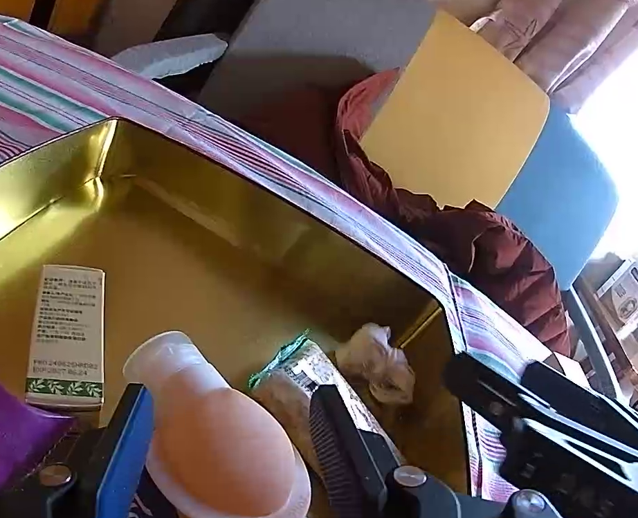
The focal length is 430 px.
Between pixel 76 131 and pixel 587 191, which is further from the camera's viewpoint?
pixel 587 191

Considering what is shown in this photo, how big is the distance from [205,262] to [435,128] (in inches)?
32.40

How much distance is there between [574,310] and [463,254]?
61.8 cm

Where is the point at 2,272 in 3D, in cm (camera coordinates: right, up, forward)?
(-16.1, -0.5, 17.4)

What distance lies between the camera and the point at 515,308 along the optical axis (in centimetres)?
70.3

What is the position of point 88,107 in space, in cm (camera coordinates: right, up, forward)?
(-20.9, 14.7, 33.8)

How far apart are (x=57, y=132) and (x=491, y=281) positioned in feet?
2.23

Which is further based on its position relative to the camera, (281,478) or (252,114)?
(252,114)

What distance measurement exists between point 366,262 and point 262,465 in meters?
0.18

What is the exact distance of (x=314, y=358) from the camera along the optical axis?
0.21 m

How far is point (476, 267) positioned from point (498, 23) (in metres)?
0.78

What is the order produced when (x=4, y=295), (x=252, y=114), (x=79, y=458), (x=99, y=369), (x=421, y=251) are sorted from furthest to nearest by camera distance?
1. (x=252, y=114)
2. (x=421, y=251)
3. (x=4, y=295)
4. (x=99, y=369)
5. (x=79, y=458)

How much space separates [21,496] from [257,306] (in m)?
0.21

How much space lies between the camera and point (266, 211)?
29.0cm

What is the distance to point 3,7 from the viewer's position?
0.63 meters

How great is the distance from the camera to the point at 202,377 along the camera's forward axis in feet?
0.51

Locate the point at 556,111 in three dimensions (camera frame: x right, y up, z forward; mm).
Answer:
(659, 393, 970)

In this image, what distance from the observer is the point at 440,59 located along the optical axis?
35.43 inches

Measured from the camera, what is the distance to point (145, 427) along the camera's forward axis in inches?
3.87

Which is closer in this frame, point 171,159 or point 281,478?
point 281,478

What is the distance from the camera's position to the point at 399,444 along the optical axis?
24.1 centimetres

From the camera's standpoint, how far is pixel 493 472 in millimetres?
285

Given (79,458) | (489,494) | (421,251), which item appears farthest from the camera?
(421,251)
